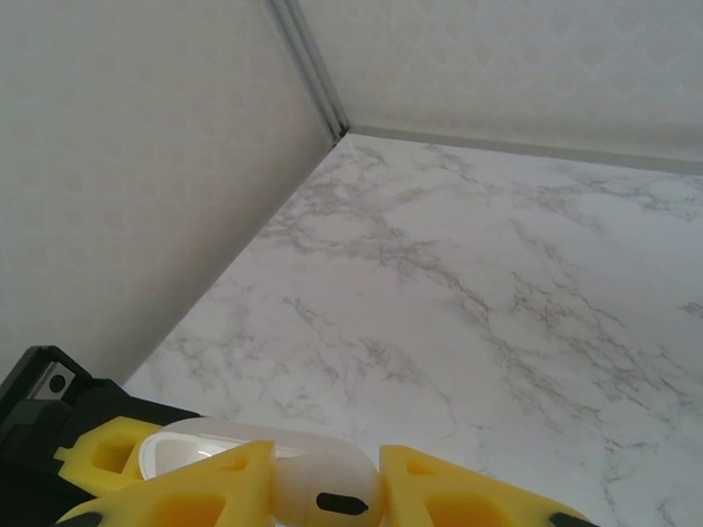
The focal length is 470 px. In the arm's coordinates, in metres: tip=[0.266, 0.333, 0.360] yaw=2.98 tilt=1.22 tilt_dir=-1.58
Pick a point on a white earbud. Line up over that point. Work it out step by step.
White earbud: pixel (316, 482)
Spot straight below the gripper: (327, 464)
Error right in the image ≈ 0.003 m
Error up in the image ≈ -0.009 m
Image right, in the arm's axes = (cos(yaw), sin(yaw)) = (cos(2.98), sin(2.98)) = (-0.987, 0.161)
Image up, in the arm's axes = (-sin(yaw), cos(yaw)) = (-0.161, -0.987)
Move = error right × image right + error up × image up = 0.003 × (-0.987, 0.161) + (-0.009) × (-0.161, -0.987) = (-0.002, 0.009) m
New position = tip + move = (0.266, 0.333) + (-0.002, 0.009) = (0.264, 0.342) m
Length of the move = √((-0.002)² + 0.009²) = 0.009 m
Lined up before the move (within 0.02 m)? 0.009 < 0.02, so yes
